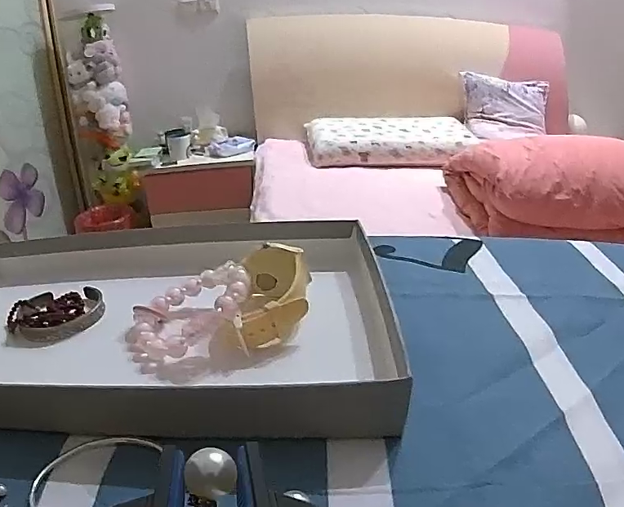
Guess how far the point at (211, 472) is from the lens. Answer in inches. Round it. Write numbers in words. Answer: Four inches.
Is the distance from the camera to the striped blue cloth at (580, 457) greater than the distance to the point at (512, 180)? Yes or no? Answer: No.
Say whether the point at (234, 200) is located less than 33 inches from the camera that shot this. Yes or no? Answer: No.
From the camera, how far is the pearl earring at (210, 476)? Answer in inches. Round it. Write numbers in words. Answer: Four inches.
Taking depth into account, what's the distance between the pearl earring at (210, 476) and the point at (512, 180)? Answer in inches. Round it. Write numbers in words. Answer: Forty-five inches.
depth from camera for the point at (7, 346)
Answer in inches. Round it. Write numbers in words. Answer: Twelve inches.
